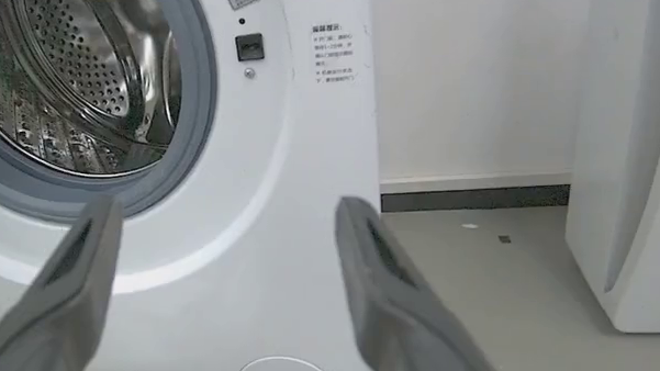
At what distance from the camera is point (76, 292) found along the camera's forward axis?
79 millimetres

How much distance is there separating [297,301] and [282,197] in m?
0.124

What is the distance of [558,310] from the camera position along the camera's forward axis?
85.1 centimetres

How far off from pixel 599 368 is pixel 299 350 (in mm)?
410

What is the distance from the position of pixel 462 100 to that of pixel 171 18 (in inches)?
25.88

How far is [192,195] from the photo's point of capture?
517 millimetres

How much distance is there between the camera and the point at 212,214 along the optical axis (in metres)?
0.524

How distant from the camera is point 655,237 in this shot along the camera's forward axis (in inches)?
27.58

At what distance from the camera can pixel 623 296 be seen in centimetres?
76.0

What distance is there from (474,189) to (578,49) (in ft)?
0.940

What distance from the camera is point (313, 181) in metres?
0.482

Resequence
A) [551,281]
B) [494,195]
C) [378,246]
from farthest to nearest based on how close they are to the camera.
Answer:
1. [494,195]
2. [551,281]
3. [378,246]

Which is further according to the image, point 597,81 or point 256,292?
point 597,81

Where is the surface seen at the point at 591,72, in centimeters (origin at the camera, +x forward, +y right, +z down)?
(76.5, 33.0, -14.6)

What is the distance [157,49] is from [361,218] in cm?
79.6

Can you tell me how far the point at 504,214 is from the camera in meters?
1.081

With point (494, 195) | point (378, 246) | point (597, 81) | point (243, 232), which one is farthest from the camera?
point (494, 195)

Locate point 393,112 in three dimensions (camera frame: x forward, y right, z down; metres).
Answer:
(1.000, 0.109, -0.132)

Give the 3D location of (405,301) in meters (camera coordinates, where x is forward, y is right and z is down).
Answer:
(0.086, 0.011, 0.018)

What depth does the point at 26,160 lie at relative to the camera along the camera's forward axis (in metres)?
0.585

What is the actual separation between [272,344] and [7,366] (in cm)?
53.9

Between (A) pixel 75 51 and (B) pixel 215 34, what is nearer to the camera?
(B) pixel 215 34

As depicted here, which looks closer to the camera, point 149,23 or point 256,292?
point 256,292
